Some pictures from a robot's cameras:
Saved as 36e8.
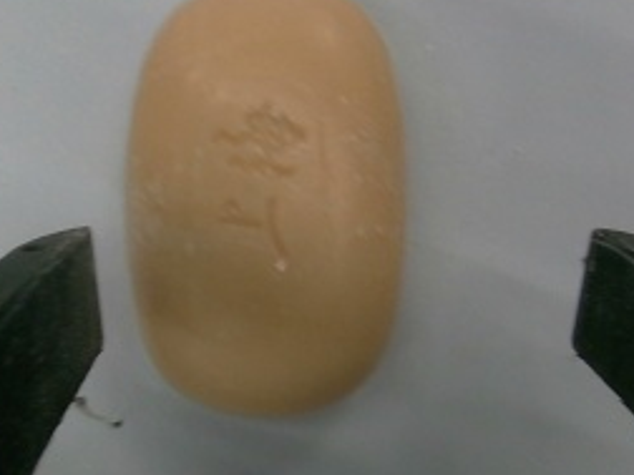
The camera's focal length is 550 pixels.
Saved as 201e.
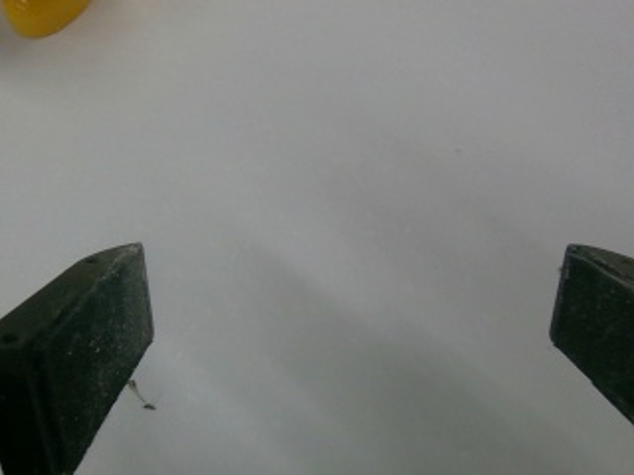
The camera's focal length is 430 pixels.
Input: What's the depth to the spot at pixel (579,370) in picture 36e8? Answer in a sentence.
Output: The estimated depth of the spot at pixel (579,370) in picture 36e8 from the camera is 5.1 inches.
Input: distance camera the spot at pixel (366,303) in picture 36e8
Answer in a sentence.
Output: Measured from the camera, the spot at pixel (366,303) in picture 36e8 is 4.2 inches away.
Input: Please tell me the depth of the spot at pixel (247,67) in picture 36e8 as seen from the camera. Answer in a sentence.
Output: Judging by eye, the spot at pixel (247,67) in picture 36e8 is 4.2 inches from the camera.
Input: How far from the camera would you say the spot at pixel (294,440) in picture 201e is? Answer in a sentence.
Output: The scene depth at the spot at pixel (294,440) in picture 201e is 4.8 inches.
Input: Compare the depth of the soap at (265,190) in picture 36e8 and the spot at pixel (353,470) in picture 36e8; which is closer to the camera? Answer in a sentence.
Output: Looking at the soap at (265,190) in picture 36e8 and the spot at pixel (353,470) in picture 36e8, the camera sits closer to the soap at (265,190) in picture 36e8.
